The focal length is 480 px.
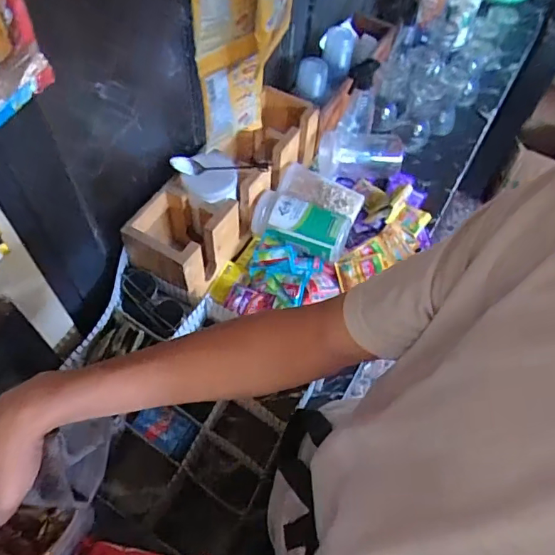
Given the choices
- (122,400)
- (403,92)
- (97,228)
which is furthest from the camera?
(403,92)

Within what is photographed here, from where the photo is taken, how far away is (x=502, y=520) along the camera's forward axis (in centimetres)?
23.5

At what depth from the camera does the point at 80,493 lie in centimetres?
42.1

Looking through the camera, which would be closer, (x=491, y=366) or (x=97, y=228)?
(x=491, y=366)

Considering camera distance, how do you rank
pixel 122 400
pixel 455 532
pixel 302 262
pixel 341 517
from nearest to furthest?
pixel 455 532
pixel 341 517
pixel 122 400
pixel 302 262

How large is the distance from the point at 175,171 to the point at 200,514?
0.540 metres

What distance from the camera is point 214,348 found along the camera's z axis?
0.425 meters

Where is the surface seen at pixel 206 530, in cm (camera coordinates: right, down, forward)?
(-10.1, 35.9, 68.0)

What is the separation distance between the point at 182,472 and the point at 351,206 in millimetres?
553

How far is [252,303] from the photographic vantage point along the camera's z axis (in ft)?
2.752

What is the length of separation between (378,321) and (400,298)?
0.083 ft

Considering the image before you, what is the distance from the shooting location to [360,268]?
88.9cm

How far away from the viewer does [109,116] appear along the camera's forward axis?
35.99 inches

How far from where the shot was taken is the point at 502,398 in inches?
10.13

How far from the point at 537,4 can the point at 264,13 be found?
4.353 ft

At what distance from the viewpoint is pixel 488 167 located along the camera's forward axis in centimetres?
179.5

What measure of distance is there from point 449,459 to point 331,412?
0.280 metres

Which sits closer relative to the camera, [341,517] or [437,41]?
[341,517]

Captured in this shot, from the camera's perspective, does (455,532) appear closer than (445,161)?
Yes

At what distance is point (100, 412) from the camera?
402mm

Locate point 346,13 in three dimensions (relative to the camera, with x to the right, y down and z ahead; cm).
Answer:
(17.5, -66.5, 120.8)

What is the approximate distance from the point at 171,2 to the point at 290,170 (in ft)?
1.190

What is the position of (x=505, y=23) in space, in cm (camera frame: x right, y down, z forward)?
(62.0, -69.1, 130.1)
